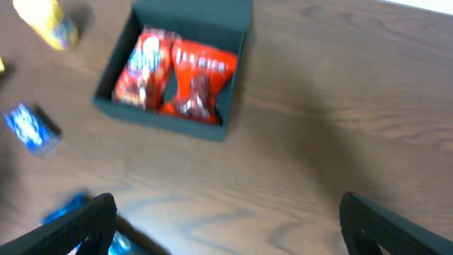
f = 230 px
Along where the gripper points, the separation between its tips and the blue cookie packet at (x=27, y=126) is twenty-five centimetres.
Relative to the end effector, the blue cookie packet at (x=27, y=126) falls on the left.
